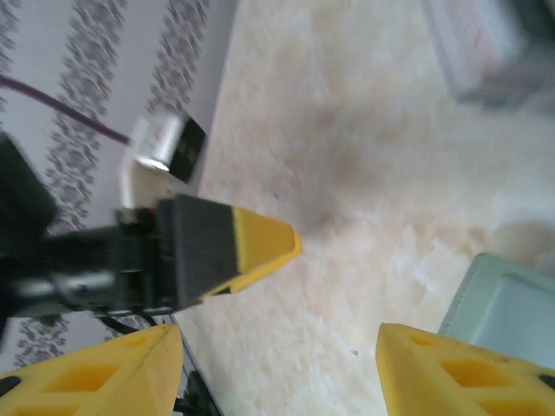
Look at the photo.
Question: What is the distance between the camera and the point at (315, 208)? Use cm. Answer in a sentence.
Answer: Along the camera's viewing axis, the point at (315, 208) is 31.5 centimeters out.

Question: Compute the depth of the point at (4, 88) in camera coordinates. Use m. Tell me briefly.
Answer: The depth of the point at (4, 88) is 0.504 meters.

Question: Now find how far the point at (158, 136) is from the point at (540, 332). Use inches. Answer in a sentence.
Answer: The actual distance between the point at (540, 332) and the point at (158, 136) is close to 9.2 inches.

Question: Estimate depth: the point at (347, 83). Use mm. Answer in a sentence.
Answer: The distance between the lens and the point at (347, 83) is 302 millimeters.

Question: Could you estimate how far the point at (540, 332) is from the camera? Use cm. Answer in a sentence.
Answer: Along the camera's viewing axis, the point at (540, 332) is 15.4 centimeters out.

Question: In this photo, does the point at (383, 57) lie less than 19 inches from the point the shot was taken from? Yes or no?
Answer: Yes.

